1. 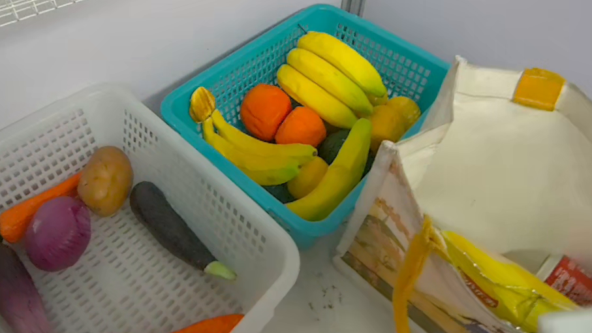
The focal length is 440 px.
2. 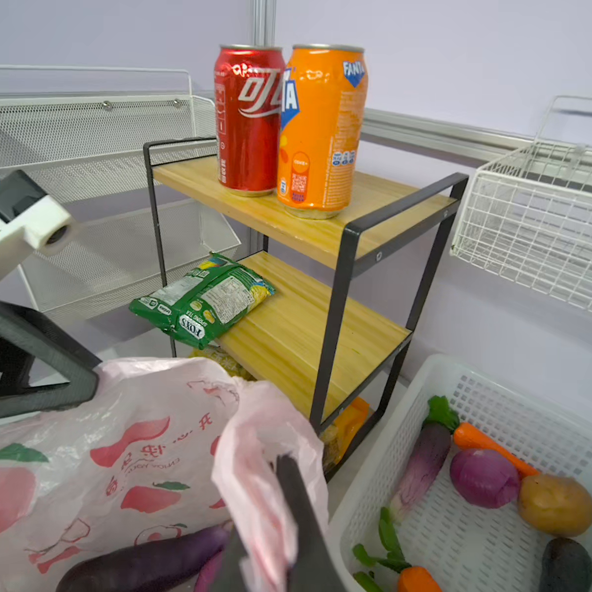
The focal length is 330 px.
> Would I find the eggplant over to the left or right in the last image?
right
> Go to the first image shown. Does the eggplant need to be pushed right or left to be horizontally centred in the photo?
right
